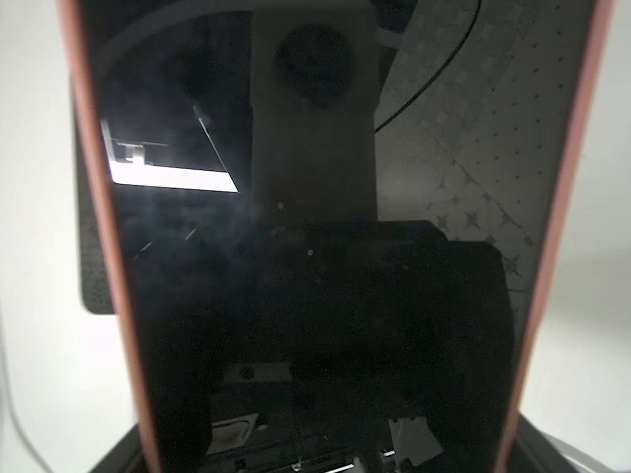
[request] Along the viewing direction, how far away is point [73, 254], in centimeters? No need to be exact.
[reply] 24 cm.
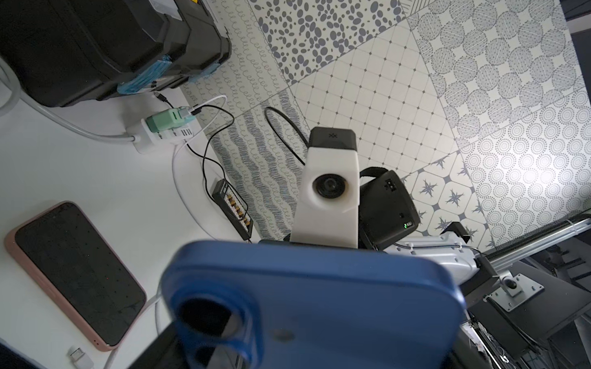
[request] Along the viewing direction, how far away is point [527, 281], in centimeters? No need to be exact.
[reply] 76 cm.
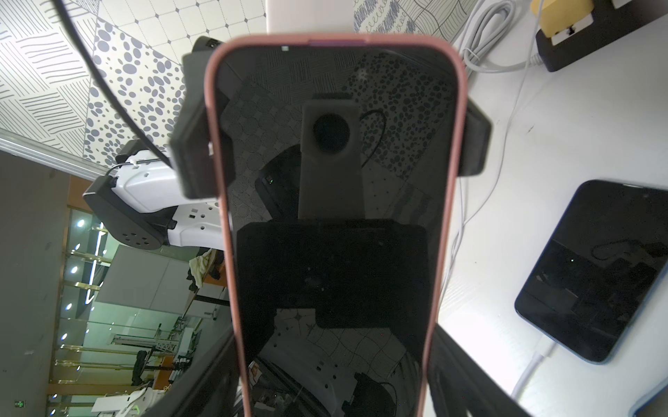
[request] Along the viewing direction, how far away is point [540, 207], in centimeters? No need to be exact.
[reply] 27 cm.
